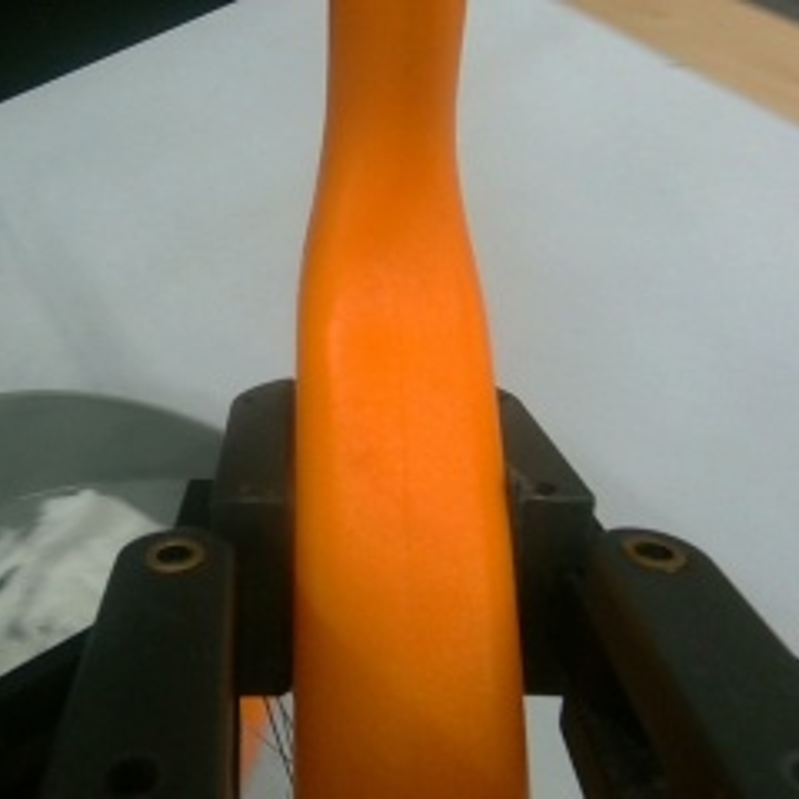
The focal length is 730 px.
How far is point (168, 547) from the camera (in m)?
0.074
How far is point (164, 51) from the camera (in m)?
0.374
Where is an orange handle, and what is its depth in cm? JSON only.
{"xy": [407, 600], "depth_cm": 7.3}
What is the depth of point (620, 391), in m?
0.234
